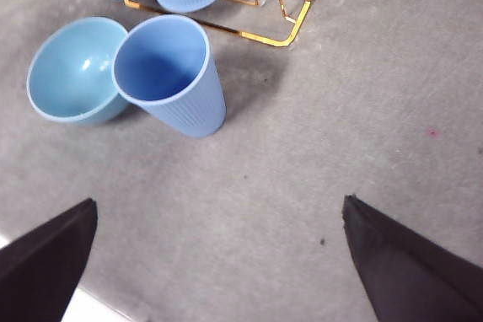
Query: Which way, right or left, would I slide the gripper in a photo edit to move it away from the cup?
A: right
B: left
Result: A
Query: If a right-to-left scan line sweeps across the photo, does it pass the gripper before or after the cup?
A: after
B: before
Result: B
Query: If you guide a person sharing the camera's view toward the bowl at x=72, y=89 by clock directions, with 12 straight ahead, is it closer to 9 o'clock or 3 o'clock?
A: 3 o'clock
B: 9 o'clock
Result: B
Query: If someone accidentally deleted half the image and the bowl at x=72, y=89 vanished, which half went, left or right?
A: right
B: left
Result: B
